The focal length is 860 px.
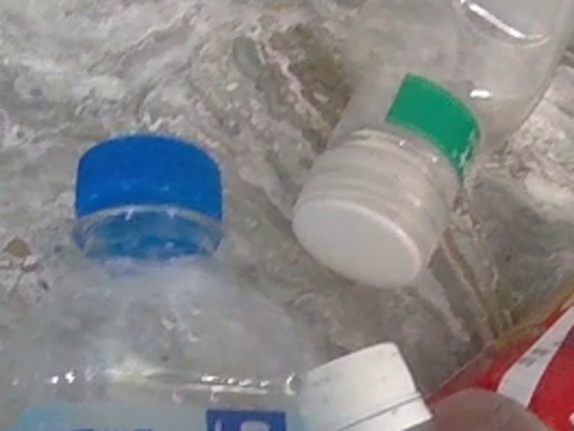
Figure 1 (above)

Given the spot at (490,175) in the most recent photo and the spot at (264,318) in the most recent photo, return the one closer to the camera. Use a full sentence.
Looking at the spot at (490,175) in the most recent photo and the spot at (264,318) in the most recent photo, the camera sits closer to the spot at (264,318) in the most recent photo.

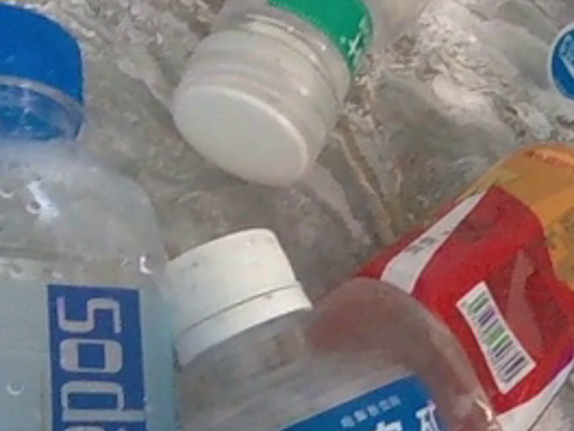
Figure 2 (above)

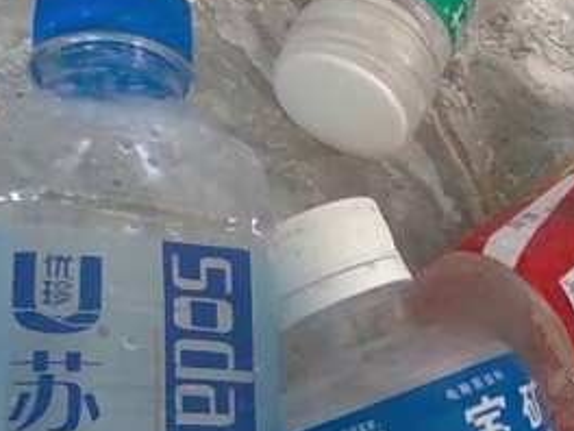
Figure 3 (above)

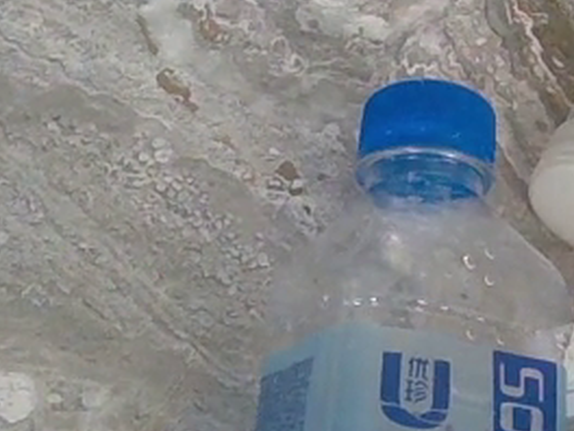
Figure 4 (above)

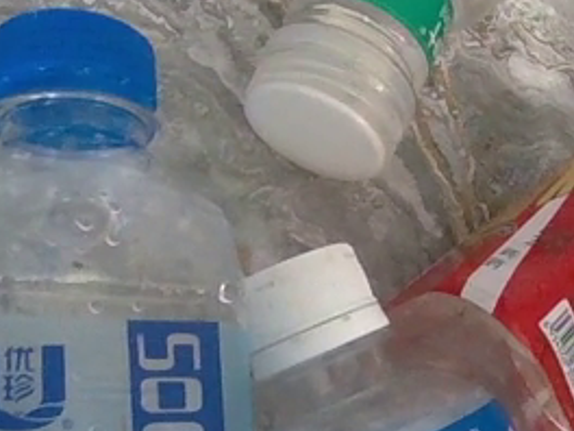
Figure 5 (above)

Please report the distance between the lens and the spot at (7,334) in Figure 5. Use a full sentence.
The z-distance from the camera to the spot at (7,334) in Figure 5 is 0.137 m.

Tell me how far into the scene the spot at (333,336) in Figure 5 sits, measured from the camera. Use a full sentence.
Relative to the camera, the spot at (333,336) in Figure 5 sits at a depth of 0.172 m.

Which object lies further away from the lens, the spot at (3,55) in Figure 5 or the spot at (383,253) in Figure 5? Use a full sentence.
Out of the spot at (3,55) in Figure 5 and the spot at (383,253) in Figure 5, the one further from the camera is the spot at (383,253) in Figure 5.

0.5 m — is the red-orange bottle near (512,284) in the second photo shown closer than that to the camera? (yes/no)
yes

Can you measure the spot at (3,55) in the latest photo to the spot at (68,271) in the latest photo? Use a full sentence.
From the spot at (3,55) in the latest photo to the spot at (68,271) in the latest photo it is 0.053 m.

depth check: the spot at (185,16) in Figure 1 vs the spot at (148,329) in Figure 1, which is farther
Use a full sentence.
For the spot at (185,16) in Figure 1 versus the spot at (148,329) in Figure 1, the deeper object is the spot at (185,16) in Figure 1.

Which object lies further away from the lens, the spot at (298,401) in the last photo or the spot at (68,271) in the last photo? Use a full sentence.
Of the pair the spot at (298,401) in the last photo and the spot at (68,271) in the last photo, the one farther out is the spot at (298,401) in the last photo.

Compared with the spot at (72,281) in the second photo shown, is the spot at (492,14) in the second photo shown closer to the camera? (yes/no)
no

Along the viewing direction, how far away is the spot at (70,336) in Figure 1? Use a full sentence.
From where the picture was taken, the spot at (70,336) in Figure 1 is about 0.159 m away.

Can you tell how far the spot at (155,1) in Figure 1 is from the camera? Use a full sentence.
The camera sees the spot at (155,1) in Figure 1 at a depth of 0.266 m.

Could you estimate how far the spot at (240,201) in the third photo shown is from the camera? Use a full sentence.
The camera depth at the spot at (240,201) in the third photo shown is 0.160 m.

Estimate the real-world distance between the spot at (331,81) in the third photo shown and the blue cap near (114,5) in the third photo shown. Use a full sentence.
The distance separating the spot at (331,81) in the third photo shown and the blue cap near (114,5) in the third photo shown is roughly 0.059 m.

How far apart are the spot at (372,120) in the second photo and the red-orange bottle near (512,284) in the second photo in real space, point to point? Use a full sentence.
The spot at (372,120) in the second photo and the red-orange bottle near (512,284) in the second photo sit about 0.097 m from each other.

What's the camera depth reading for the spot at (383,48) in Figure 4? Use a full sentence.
The spot at (383,48) in Figure 4 lies at roughly 0.246 m from the camera.

